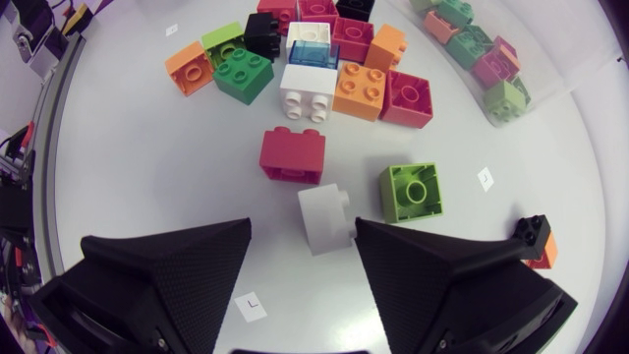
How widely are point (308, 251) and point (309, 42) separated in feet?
0.437

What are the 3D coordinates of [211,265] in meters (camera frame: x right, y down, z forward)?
(-0.033, 0.036, 0.069)

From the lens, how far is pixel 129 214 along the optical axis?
131 mm

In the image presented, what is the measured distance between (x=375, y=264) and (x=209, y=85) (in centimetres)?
17.0

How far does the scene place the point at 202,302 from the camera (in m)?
0.061

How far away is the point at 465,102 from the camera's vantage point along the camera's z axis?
0.513ft

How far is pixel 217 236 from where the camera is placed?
74 mm

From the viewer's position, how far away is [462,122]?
0.150m

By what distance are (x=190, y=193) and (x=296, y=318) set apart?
0.106 m

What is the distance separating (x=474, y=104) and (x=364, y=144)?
0.401 feet

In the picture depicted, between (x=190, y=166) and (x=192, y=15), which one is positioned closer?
(x=190, y=166)

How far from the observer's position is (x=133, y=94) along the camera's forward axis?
16.4cm

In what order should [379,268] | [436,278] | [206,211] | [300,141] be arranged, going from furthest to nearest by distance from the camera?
[206,211] > [300,141] > [379,268] > [436,278]

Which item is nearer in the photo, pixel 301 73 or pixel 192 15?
pixel 301 73

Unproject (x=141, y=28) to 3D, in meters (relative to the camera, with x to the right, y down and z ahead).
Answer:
(-0.227, -0.190, 0.200)

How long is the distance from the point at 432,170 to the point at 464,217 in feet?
0.177

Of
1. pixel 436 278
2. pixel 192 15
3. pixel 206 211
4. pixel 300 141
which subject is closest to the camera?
pixel 436 278

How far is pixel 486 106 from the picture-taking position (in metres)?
0.146

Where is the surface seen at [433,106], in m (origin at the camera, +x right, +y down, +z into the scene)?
(0.103, -0.047, 0.154)

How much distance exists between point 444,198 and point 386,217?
0.168ft

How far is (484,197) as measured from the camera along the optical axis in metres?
0.132

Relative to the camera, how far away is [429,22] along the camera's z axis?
159mm

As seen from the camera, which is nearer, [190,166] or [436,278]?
[436,278]
